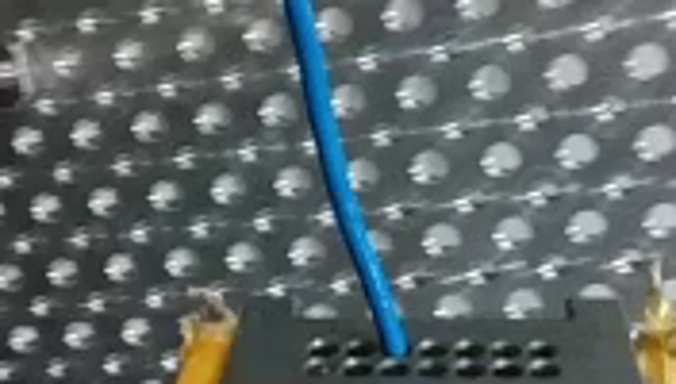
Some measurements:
What is the distance between the camera and the spot at pixel [604, 282]? Answer: That's 29.8 cm.
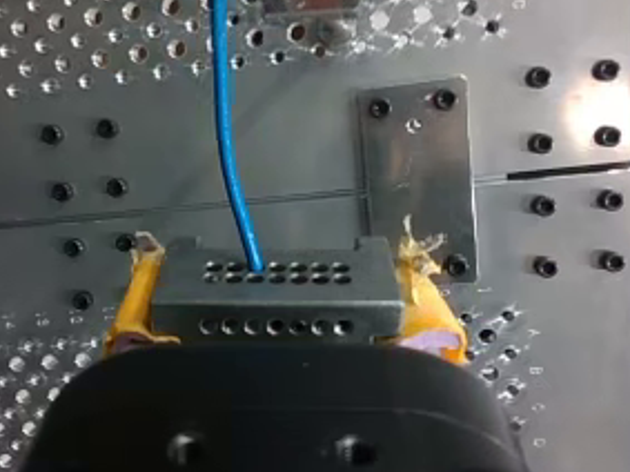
What is the distance between the camera and the small screwed-down plate at [417, 152]? Answer: That's 32.8 cm.
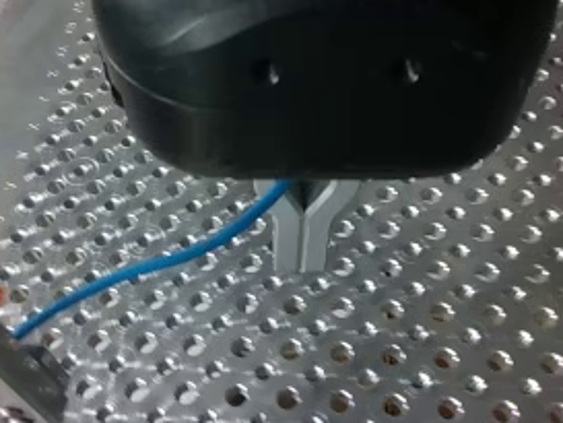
What is the distance between the camera and the spot at pixel [287, 413]? Answer: That's 23.7 cm.
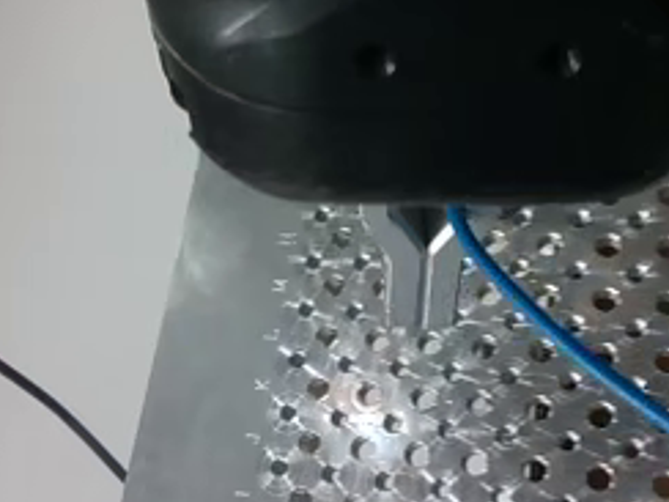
What is the distance between the camera and the spot at pixel [349, 475]? Answer: That's 29.1 cm.
